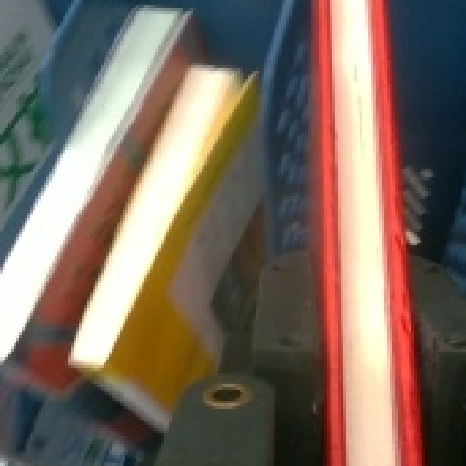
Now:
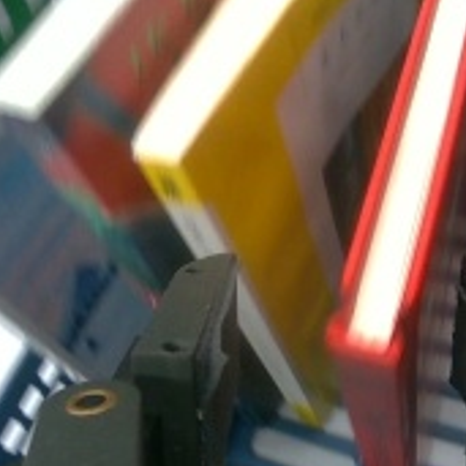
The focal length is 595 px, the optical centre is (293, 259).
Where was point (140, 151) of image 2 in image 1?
[76, 357]
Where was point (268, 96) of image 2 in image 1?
[162, 289]
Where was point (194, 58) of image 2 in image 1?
[107, 279]
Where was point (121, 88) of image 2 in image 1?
[58, 314]
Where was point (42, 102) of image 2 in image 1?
[9, 350]
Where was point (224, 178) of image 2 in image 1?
[137, 356]
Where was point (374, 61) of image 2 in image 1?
[242, 214]
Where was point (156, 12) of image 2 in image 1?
[76, 253]
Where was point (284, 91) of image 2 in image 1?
[173, 278]
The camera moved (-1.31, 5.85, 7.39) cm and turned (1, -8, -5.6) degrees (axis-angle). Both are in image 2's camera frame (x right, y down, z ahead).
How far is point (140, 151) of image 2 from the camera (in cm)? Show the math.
Same point in image 1: (76, 357)
Lens distortion: small
With the camera's turn undone = (76, 357) rotated by (-1, 8, 5.6) degrees = (157, 347)
Shift in y = 347 - 151 = 196 px
Pixels from centre = 347 - 259 = 88 px
Depth = (focal length · move down - pixels from centre · move ahead) / shift = (595 · 5.85 - 88 · 7.39) / 196 = (3480.75 - 650.32) / 196 = 2830.43 / 196 = 14.4 cm
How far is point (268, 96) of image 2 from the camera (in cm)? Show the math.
Same point in image 1: (162, 289)
Lens distortion: small
With the camera's turn undone = (162, 289) rotated by (-1, 8, 5.6) degrees = (244, 290)
Shift in y = 290 - 96 = 194 px
Pixels from centre = 290 - 259 = 31 px
Depth = (focal length · move down - pixels from centre · move ahead) / shift = (595 · 5.85 - 31 · 7.39) / 194 = (3480.75 - 229.09) / 194 = 3251.66 / 194 = 16.8 cm
